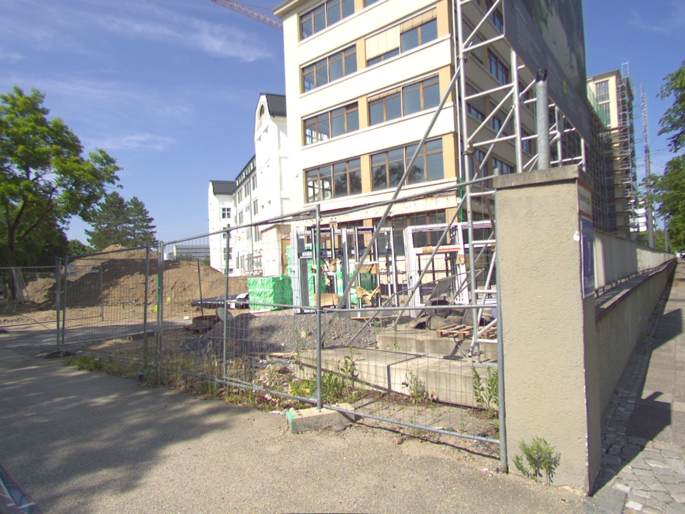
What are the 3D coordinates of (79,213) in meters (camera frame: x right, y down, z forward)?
(-15.29, -2.48, 24.40)

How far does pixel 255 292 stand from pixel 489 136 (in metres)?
14.5

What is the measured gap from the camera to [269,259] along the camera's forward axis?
46.4 m

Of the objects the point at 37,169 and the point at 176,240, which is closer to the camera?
the point at 176,240

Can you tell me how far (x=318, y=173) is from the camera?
3131cm

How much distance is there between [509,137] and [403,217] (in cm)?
2255

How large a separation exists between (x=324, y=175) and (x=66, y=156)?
1682cm

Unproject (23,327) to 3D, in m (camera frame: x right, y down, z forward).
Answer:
(-10.79, 2.31, 14.17)

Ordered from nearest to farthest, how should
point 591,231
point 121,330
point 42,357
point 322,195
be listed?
point 591,231
point 42,357
point 121,330
point 322,195

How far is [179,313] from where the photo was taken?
18020 mm

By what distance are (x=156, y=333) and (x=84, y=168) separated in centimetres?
1541

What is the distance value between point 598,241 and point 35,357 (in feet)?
34.0

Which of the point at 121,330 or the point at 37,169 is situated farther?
the point at 37,169

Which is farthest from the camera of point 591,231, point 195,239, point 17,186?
point 17,186

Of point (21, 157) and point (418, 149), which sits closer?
point (418, 149)

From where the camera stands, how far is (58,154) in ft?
75.7

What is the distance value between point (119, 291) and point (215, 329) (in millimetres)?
15228

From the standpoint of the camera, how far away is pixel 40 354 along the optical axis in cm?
913

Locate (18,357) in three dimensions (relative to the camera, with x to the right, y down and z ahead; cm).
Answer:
(-694, 208, 895)

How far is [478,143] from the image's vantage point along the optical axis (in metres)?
4.38

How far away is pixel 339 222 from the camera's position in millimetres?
29547

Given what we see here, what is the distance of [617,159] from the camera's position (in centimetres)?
6438

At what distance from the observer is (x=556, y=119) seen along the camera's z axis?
9.48ft
